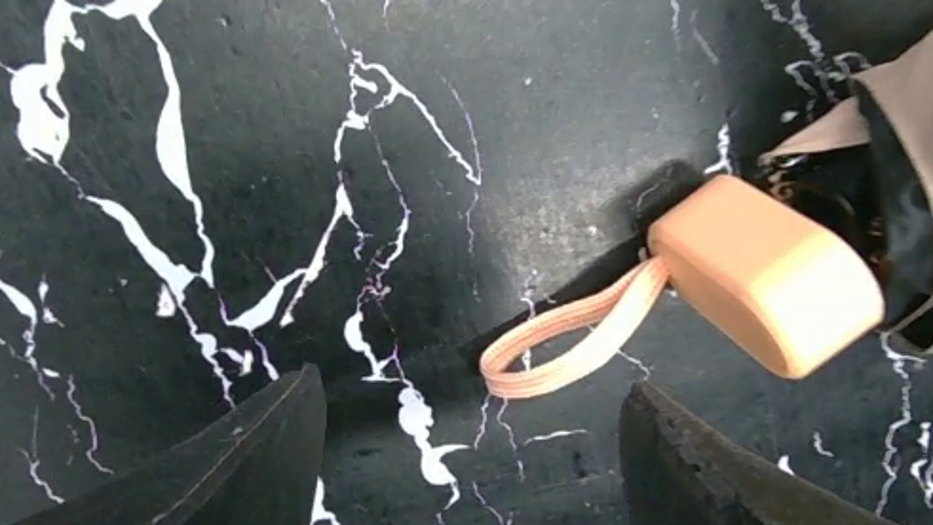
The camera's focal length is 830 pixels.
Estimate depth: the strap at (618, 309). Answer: It's roughly 19.2cm from the lens.
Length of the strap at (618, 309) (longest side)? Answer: I'd say 4.5cm.
